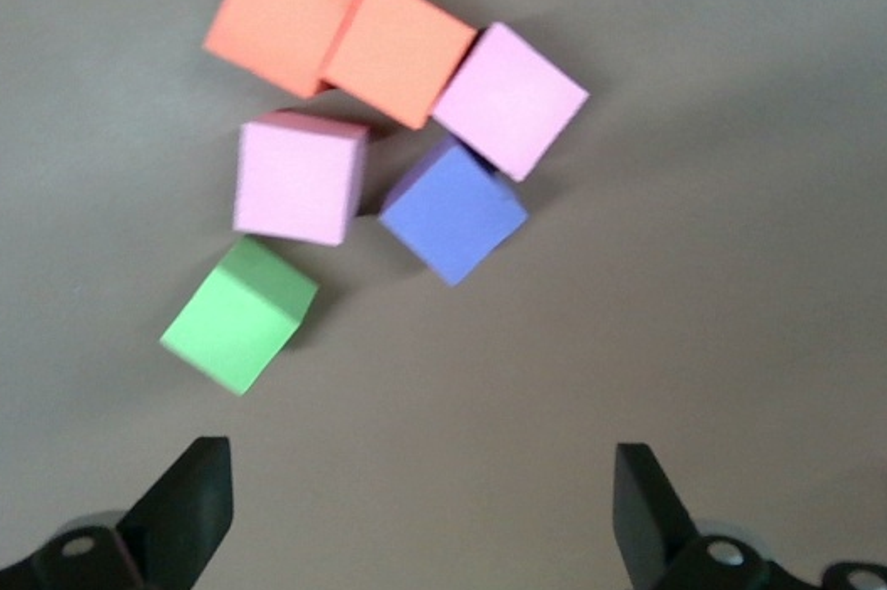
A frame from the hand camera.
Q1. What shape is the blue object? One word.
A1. Cube

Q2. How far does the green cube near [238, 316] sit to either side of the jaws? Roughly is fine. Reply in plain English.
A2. That's 12 centimetres left.

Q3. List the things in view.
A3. Two orange blocks, two pink blocks, a blue block, a green block and two black gripper fingers on a grey surface.

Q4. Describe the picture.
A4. A robot gripper's black fingers are at the bottom edge, with a cluster of colourful blocks on a plain grey surface beyond them.

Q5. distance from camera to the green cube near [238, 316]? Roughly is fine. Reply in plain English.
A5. Close to 38 centimetres.

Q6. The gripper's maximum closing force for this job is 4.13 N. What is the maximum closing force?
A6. 4.13 N

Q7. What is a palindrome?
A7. A palindrome is a word or phrase that reads the same forwards and backwards, such as "level".

